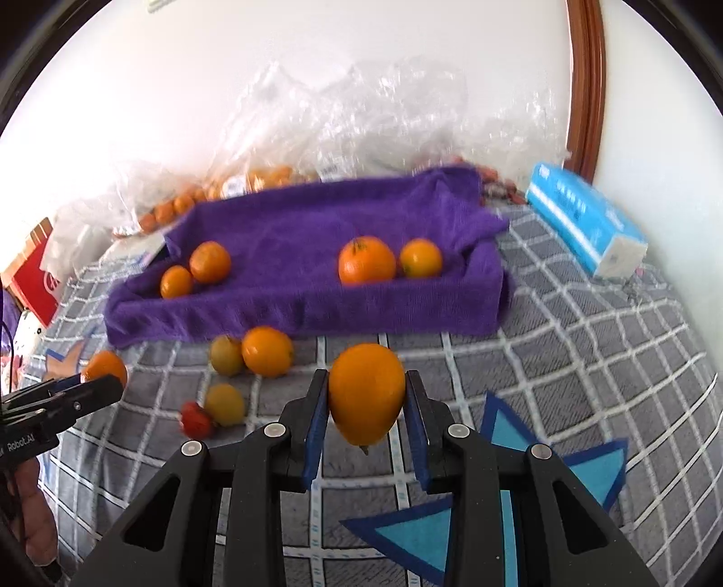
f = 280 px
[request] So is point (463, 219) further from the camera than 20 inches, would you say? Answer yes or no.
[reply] no
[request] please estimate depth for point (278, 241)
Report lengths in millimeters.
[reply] approx. 283 millimeters
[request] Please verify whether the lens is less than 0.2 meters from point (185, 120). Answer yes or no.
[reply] no
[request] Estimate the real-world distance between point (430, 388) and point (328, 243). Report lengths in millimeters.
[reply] approx. 173 millimeters
